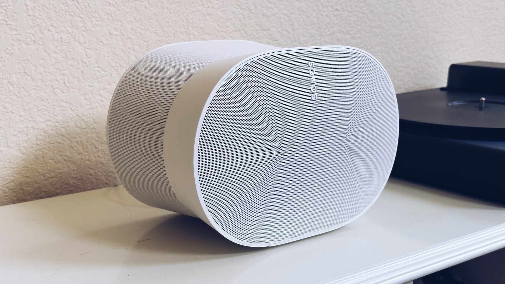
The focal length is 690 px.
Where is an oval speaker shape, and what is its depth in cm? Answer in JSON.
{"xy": [256, 135], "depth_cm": 54.8}
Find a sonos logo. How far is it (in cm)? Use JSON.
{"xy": [312, 79], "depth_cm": 56.8}
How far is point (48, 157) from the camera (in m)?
0.739
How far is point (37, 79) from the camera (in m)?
0.716
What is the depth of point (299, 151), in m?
0.574
